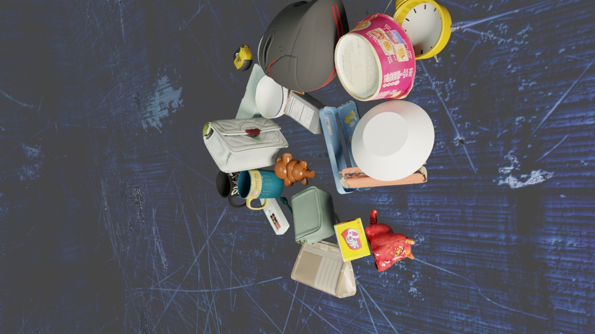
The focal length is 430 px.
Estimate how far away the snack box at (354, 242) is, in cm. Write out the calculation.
Edges: (346, 221), (357, 258)
Real size: about 8.8 cm
Size in pixels = sqrt((357 - 346)^2 + (258 - 221)^2) = 39 px
Distance = focal length * real size / size in pixels = 430 * 8.8 / 39 = 97.0 cm
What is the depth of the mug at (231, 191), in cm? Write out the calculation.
Edges: (225, 172), (233, 207)
Real size: about 10.9 cm
Size in pixels = sqrt((233 - 225)^2 + (207 - 172)^2) = 36 px
Distance = focal length * real size / size in pixels = 430 * 10.9 / 36 = 130.2 cm
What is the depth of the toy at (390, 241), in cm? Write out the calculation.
Edges: (372, 209), (391, 266)
Real size: about 13.0 cm
Size in pixels = sqrt((391 - 372)^2 + (266 - 209)^2) = 60 px
Distance = focal length * real size / size in pixels = 430 * 13.0 / 60 = 93.2 cm
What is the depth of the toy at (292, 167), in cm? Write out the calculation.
Edges: (280, 155), (306, 185)
Real size: about 10.4 cm
Size in pixels = sqrt((306 - 280)^2 + (185 - 155)^2) = 40 px
Distance = focal length * real size / size in pixels = 430 * 10.4 / 40 = 111.8 cm
